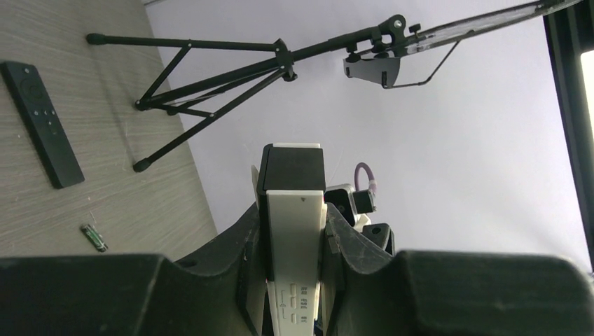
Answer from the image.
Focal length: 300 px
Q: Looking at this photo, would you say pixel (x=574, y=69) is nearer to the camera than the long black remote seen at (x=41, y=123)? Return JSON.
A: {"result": false}
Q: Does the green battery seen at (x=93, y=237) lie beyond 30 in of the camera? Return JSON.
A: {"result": false}
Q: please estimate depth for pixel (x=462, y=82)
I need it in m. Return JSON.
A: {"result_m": 0.761}
